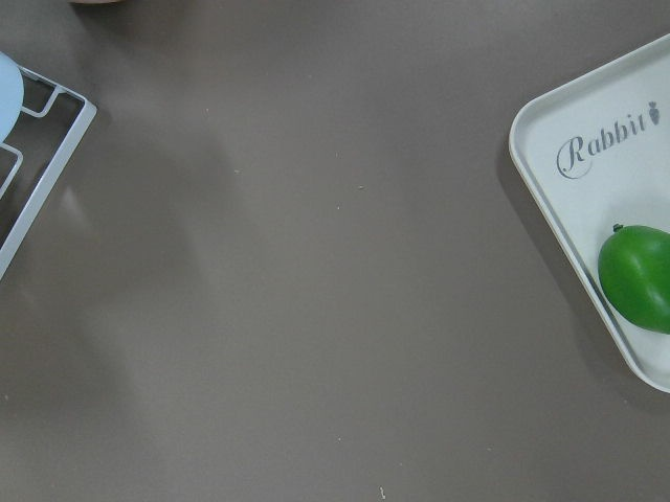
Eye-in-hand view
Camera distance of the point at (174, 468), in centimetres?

32.6 cm

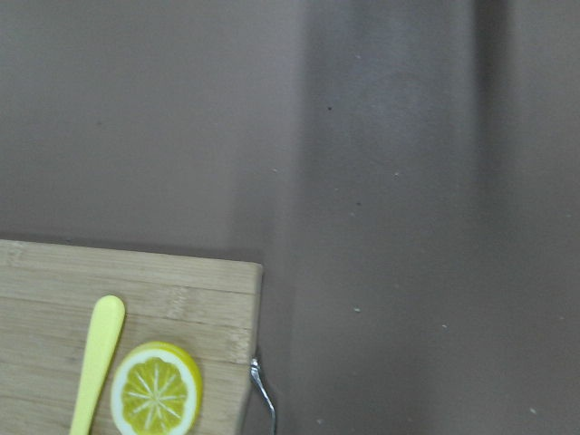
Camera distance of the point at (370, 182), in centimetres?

29.2 cm

